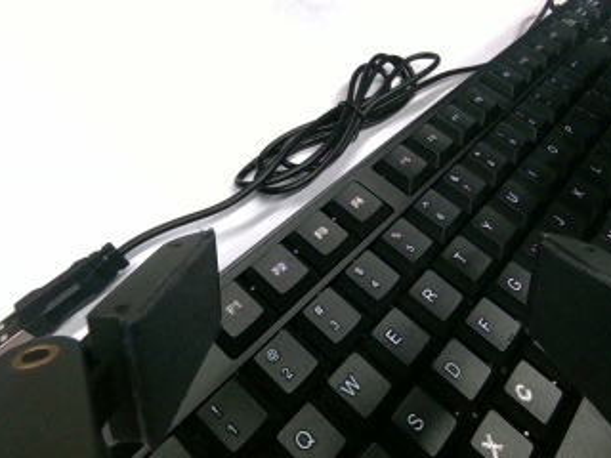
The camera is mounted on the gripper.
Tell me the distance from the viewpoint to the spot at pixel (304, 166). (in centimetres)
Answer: 17.4 cm, roughly.
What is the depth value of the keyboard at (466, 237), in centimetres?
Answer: The depth is 14.7 cm.
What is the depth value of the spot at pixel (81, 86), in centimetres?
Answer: I'd say 21.2 cm.
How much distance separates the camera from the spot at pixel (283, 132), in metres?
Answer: The depth is 0.199 m.
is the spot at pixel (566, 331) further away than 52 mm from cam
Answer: Yes
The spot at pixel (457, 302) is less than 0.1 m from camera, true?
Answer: No
